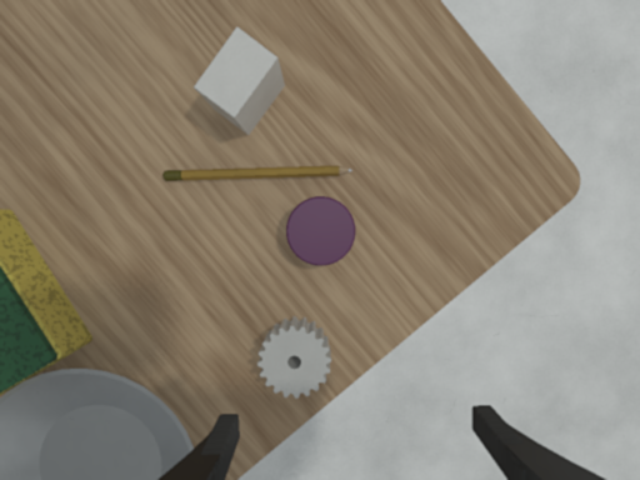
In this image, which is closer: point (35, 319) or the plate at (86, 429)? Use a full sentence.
Measured from the camera, the closer of point (35, 319) and the plate at (86, 429) is point (35, 319).

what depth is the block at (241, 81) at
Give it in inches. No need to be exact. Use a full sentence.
The scene depth at the block at (241, 81) is 8 inches.

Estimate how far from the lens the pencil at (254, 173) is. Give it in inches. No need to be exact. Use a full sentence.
The range from the camera to the pencil at (254, 173) is 9 inches.

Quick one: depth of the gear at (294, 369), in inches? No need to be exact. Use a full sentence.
Seen from the camera, the gear at (294, 369) lies at a depth of 9 inches.

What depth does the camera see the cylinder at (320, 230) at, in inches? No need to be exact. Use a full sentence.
The distance between the lens and the cylinder at (320, 230) is 9 inches.

